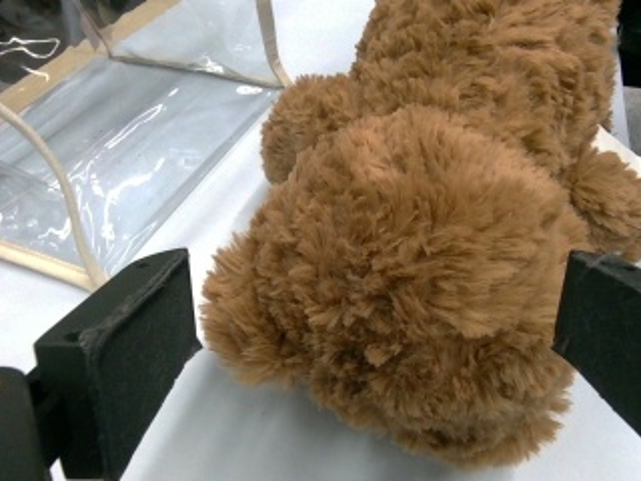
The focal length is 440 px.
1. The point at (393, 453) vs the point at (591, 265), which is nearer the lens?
The point at (591, 265)
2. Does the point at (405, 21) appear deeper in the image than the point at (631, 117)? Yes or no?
No
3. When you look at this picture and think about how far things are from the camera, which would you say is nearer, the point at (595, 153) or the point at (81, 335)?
The point at (81, 335)
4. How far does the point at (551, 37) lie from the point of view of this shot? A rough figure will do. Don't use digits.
Sixteen centimetres
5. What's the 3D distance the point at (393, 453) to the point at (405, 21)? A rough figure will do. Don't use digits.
Nineteen centimetres
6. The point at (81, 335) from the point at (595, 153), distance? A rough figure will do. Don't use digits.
Twenty centimetres
